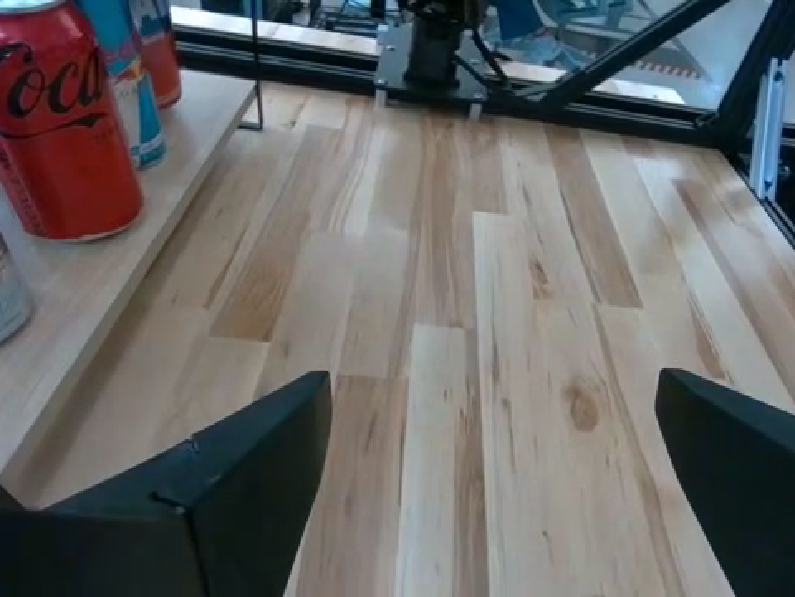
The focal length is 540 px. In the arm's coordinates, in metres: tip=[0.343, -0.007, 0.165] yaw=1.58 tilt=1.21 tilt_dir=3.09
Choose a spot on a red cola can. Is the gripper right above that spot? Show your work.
Red cola can: pixel (14, 55)
Going straight down, the gripper lands: below the picture
Error right in the picture ≈ -0.200 m
Error up in the picture ≈ 0.174 m
Picture right, in the arm's axes = (cos(yaw), sin(yaw)) = (cos(1.58), sin(1.58)) = (-0.009, 1.000)
Picture up, in the arm's axes = (-sin(yaw), cos(yaw)) = (-1.000, -0.009)
Move = error right × picture right + error up × picture up = -0.200 × (-0.009, 1.000) + 0.174 × (-1.000, -0.009) = (-0.172, -0.202) m
New position = tip + move = (0.343, -0.007) + (-0.172, -0.202) = (0.171, -0.209) m
Length of the move = √((-0.172)² + (-0.202)²) = 0.265 m
Lined up (within 0.02 m)? 0.265 ≥ 0.02, so no
